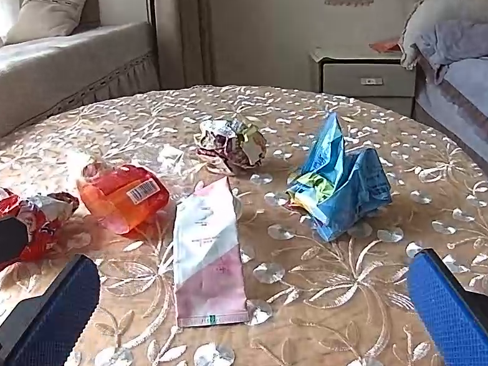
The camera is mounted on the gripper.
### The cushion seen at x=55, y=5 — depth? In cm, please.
About 137.6 centimeters.

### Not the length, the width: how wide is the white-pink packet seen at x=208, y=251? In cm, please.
It measures about 4.6 centimeters.

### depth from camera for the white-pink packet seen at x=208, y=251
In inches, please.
Somewhere near 10.2 inches.

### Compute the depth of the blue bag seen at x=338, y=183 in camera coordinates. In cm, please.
That's 29.7 centimeters.

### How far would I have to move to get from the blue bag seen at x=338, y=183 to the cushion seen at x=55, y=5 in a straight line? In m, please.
It comes to 1.543 meters.

